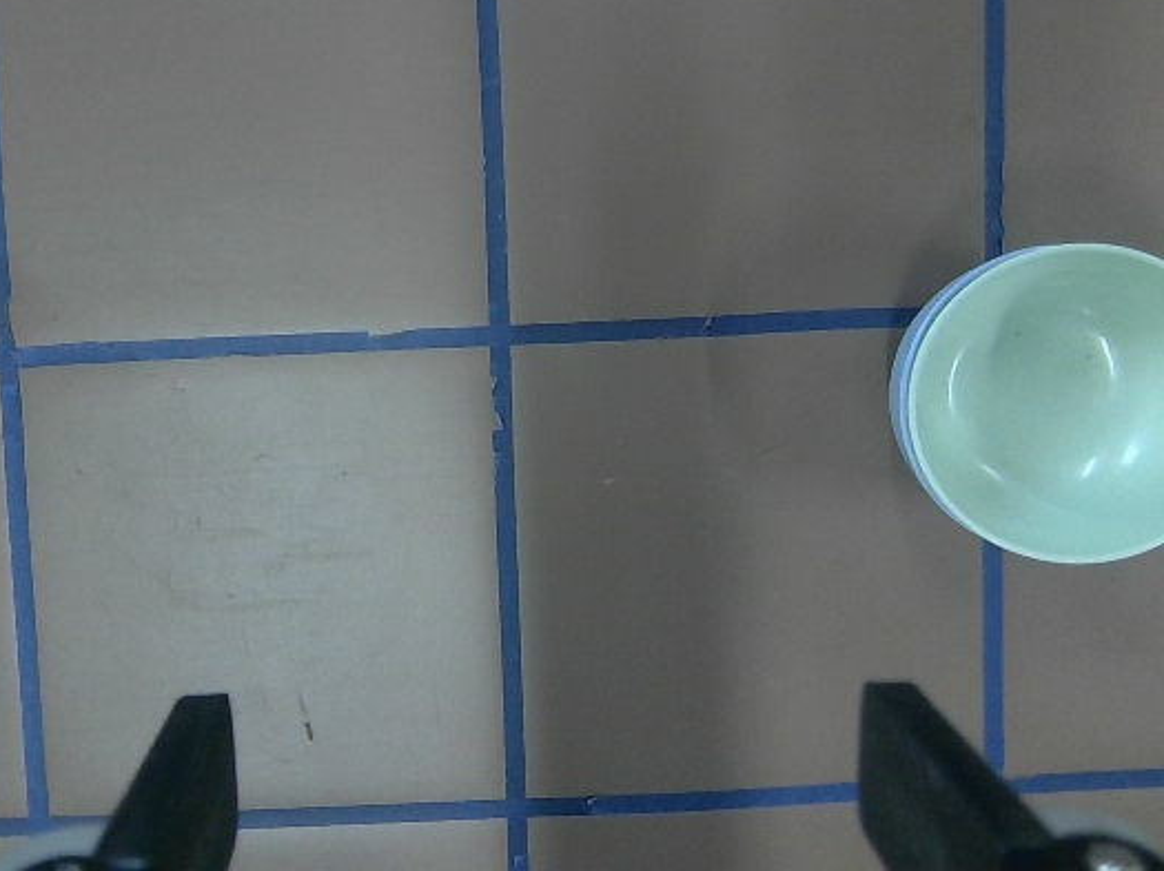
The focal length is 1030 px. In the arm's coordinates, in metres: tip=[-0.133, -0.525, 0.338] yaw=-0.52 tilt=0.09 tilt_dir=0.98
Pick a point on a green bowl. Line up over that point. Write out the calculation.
Green bowl: at (1027, 371)
Where the gripper would land: (488, 442)
Error right in the image ≈ 0.258 m
Error up in the image ≈ 0.031 m
Image right, in the arm's axes = (cos(yaw), sin(yaw)) = (cos(-0.52), sin(-0.52)) = (0.868, -0.497)
Image up, in the arm's axes = (-sin(yaw), cos(yaw)) = (0.497, 0.868)
Move = error right × image right + error up × image up = 0.258 × (0.868, -0.497) + 0.031 × (0.497, 0.868) = (0.239, -0.101) m
Goal = tip + move = (-0.133, -0.525) + (0.239, -0.101) = (0.106, -0.626) m
Distance to move = √(0.239² + (-0.101)²) = 0.259 m
Lined up before the move (within 0.02 m)? 0.259 ≥ 0.02, so no
